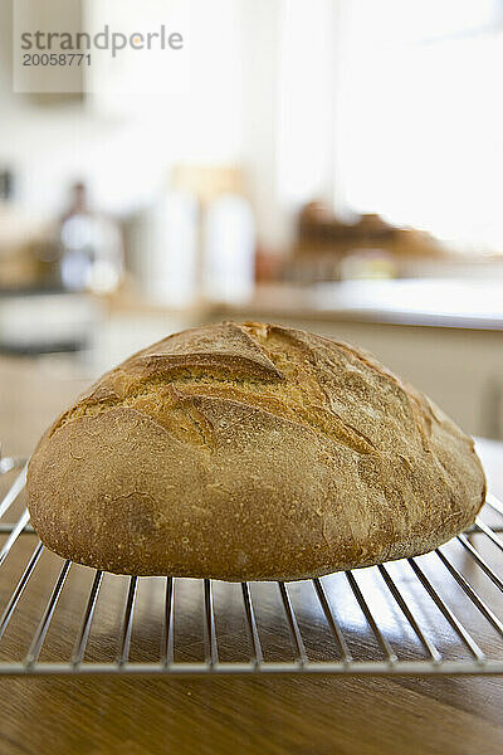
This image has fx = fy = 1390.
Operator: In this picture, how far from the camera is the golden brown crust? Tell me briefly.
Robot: The golden brown crust sits about 0.652 meters away.
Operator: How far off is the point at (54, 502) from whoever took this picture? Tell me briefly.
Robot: Estimated at 0.674 meters.
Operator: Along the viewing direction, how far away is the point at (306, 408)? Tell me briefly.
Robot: It's about 0.692 meters away.
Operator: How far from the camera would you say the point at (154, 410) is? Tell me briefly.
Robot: The depth is 0.688 meters.
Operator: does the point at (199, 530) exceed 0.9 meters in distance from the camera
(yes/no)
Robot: No.
